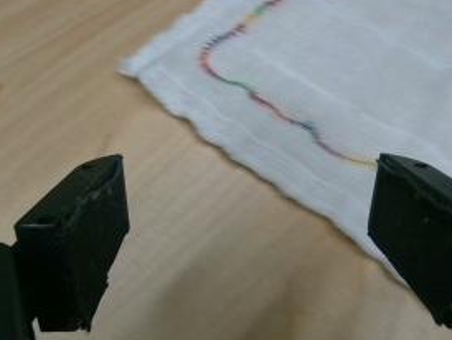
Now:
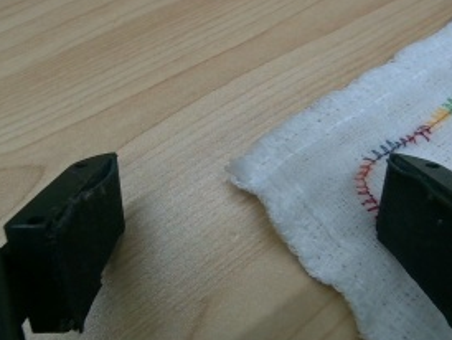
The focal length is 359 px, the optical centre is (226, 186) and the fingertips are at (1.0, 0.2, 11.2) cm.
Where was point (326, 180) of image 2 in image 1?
[180, 63]
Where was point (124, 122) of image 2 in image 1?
[52, 53]
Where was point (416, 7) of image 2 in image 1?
out of view
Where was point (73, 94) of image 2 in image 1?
[16, 43]
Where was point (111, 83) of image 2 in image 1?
[40, 32]
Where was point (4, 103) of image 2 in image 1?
out of view
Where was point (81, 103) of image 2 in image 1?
[22, 47]
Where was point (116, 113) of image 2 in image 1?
[45, 48]
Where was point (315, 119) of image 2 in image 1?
[174, 32]
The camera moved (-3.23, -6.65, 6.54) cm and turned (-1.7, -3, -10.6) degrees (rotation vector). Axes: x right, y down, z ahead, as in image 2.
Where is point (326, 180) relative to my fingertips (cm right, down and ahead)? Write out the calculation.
Match in image 1: (180, 63)
Lens distortion: small
Corrected for the turn = (180, 63) rotated by (1.7, 3, 10.6) degrees = (223, 47)
Parallax in y = 47 − 180 = -133 px
Pixels from centre = 47 − 186 = -139 px
Depth = (focal length × move down − pixels from centre × move ahead) ÷ parallax = (359 × (-6.65) − (-139) × 6.54) ÷ (-133) = (-2387.35 − (-909.06)) ÷ (-133) = -1478.29 ÷ (-133) = 11.1 cm
Right of the camera = (x − centre x) × depth ÷ focal length = (326 − 226) × 11.1 ÷ 359 = 3.1 cm
Down from the camera = (y − centre y) × depth ÷ focal length = (180 − 186) × 11.1 ÷ 359 = -0.2 cm
Offset = (right, down, depth) − fingertips = (3.1, -0.2, 11.1) − (1.0, 0.2, 11.2) = (2.1, -0.4, -0.1) cm
Would closing now pinch that exact spot? maybe
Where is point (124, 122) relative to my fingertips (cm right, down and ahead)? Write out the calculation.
Match in image 1: (52, 53)
Lens distortion: small
Corrected for the turn = (52, 53) rotated by (1.7, 3, 10.6) degrees = (100, 16)
Parallax in y = 16 − 122 = -106 px
Pixels from centre = 16 − 186 = -170 px
Depth = (focal length × move down − pixels from centre × move ahead) ÷ parallax = (359 × (-6.65) − (-170) × 6.54) ÷ (-106) = (-2387.35 − (-1111.8)) ÷ (-106) = -1275.55 ÷ (-106) = 12.0 cm
Right of the camera = (x − centre x) × depth ÷ focal length = (124 − 226) × 12.0 ÷ 359 = -3.4 cm
Down from the camera = (y − centre y) × depth ÷ focal length = (122 − 186) × 12.0 ÷ 359 = -2.1 cm
Offset = (right, down, depth) − fingertips = (-3.4, -2.1, 12.0) − (1.0, 0.2, 11.2) = (-4.4, -2.3, 0.8) cm
Would closing now pinch that exact spot? no
